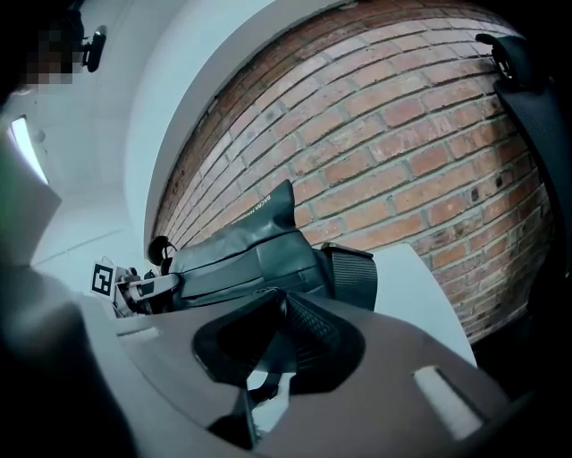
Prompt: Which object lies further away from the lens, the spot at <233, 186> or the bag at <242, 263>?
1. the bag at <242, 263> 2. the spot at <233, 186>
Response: 2.

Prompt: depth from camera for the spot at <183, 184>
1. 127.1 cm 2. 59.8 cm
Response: 2.

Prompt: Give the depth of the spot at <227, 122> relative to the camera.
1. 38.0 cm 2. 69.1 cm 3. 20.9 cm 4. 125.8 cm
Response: 1.

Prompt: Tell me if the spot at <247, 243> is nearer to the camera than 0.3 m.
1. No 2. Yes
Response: 2.

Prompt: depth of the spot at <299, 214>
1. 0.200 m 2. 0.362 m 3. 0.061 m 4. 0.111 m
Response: 2.

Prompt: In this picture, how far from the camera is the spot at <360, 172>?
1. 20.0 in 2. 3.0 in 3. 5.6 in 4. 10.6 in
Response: 4.

